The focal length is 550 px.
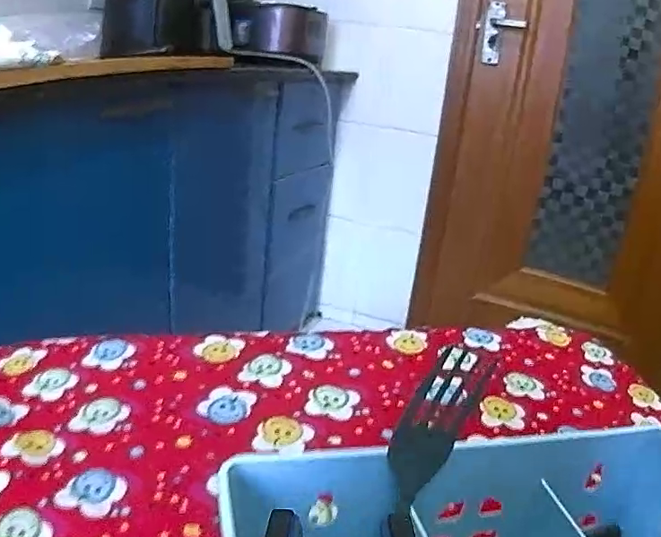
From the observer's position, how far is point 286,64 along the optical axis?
1.279m

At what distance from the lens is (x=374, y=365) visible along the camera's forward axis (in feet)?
1.399

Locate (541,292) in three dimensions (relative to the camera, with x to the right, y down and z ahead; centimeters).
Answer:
(59.5, 5.3, 149.5)

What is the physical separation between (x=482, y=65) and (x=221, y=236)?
32.22 inches

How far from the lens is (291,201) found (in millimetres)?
1410

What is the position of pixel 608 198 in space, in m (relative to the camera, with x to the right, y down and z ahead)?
(0.742, -0.219, 1.365)

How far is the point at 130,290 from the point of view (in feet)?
2.876

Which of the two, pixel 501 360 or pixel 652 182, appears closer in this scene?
pixel 501 360

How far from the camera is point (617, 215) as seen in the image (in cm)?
136.9

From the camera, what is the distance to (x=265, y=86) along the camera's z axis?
1.129 metres

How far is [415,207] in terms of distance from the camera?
1.583m

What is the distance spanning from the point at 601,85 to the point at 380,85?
600 mm

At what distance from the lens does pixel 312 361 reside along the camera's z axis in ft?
1.381

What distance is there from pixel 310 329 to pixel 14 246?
1163mm

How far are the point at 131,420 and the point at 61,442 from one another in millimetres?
50

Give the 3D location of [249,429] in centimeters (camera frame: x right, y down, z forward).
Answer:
(-5.2, 10.1, 33.7)

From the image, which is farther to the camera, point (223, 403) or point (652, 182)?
point (652, 182)

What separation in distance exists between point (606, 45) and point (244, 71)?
0.921 m

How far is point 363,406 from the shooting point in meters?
0.374

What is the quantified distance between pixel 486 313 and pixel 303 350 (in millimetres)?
1232

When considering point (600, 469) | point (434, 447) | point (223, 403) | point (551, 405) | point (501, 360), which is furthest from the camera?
point (501, 360)

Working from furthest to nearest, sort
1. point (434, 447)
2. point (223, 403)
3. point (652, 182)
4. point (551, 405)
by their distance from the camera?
point (652, 182) > point (551, 405) > point (223, 403) > point (434, 447)

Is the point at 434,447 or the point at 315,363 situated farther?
the point at 315,363
